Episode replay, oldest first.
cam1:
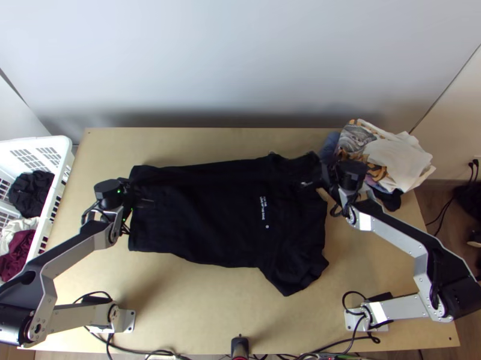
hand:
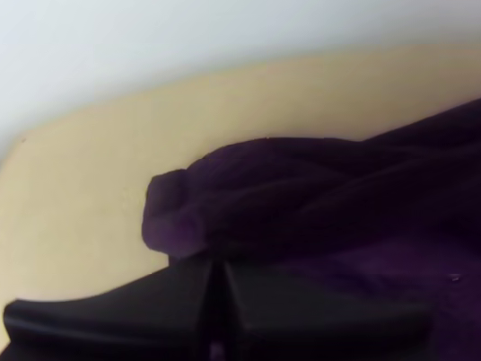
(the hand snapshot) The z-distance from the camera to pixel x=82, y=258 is 20.2cm.
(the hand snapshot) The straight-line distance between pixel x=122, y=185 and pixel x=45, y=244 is 8.5cm.
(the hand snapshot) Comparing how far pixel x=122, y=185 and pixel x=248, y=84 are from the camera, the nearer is pixel x=122, y=185.
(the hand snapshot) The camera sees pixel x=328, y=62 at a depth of 34.0cm.
